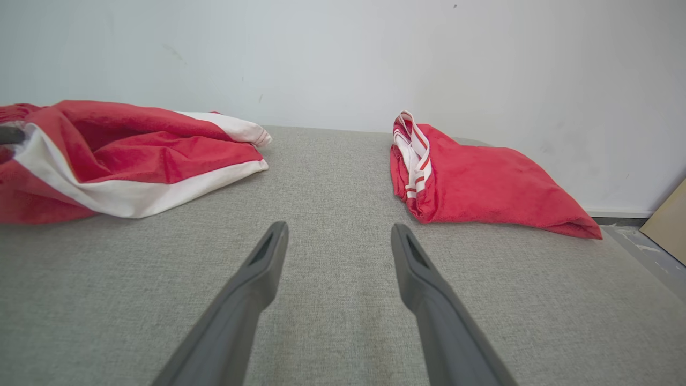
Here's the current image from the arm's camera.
### Depth estimate for the garment near (x=124, y=156), please. Roughly is fine. Don't use digits.
Twenty-one centimetres.

### Depth estimate for the point at (x=250, y=188), please. Roughly is fine. Don't use digits.
Twenty-five centimetres.

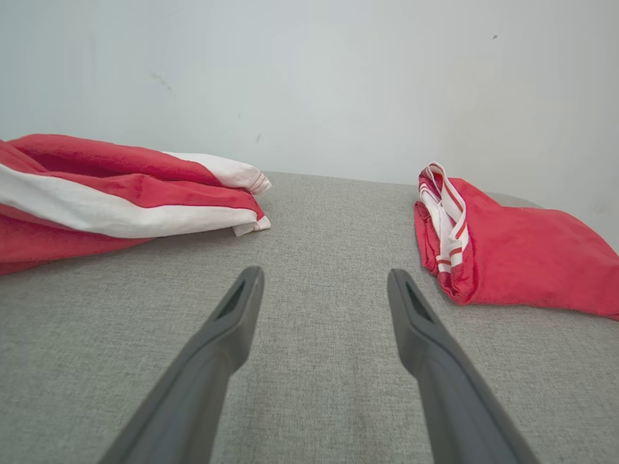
### Depth estimate for the striped leg near (x=98, y=212), please. Roughly is fine. Don't use digits.
Twenty-one centimetres.

### Depth estimate for the point at (x=477, y=135), please. Roughly is fine. Don't use digits.
Fifty-seven centimetres.

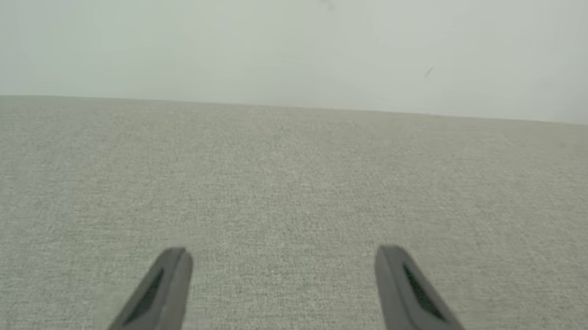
### Depth estimate for the point at (x=85, y=199), please. Roughly is fine. Don't use digits.
Twenty-seven centimetres.

### Depth estimate for the point at (x=147, y=81), please. Roughly is fine. Don't use digits.
Sixty-two centimetres.

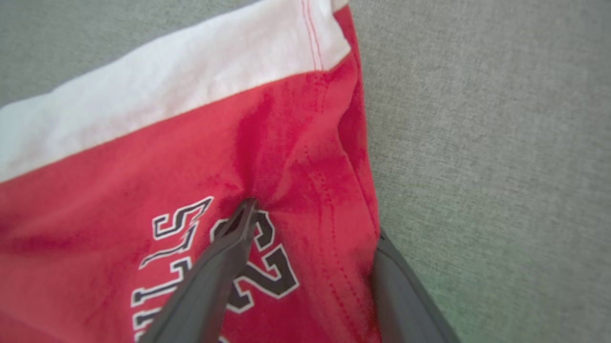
### Depth estimate for the point at (x=52, y=19), please. Roughly is fine. Don't use digits.
Fourteen centimetres.

### Depth estimate for the point at (x=93, y=20), please. Roughly is fine. Don't use digits.
Thirteen centimetres.

